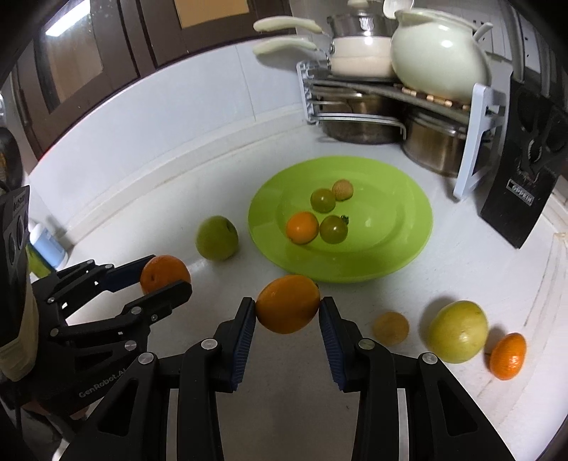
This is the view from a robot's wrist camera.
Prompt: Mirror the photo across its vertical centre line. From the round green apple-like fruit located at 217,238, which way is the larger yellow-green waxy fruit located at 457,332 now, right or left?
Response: left

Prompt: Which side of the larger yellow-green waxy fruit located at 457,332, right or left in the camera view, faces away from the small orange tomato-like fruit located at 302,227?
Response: right

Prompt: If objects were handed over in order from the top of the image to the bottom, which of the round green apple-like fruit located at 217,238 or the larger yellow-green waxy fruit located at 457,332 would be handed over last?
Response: the larger yellow-green waxy fruit

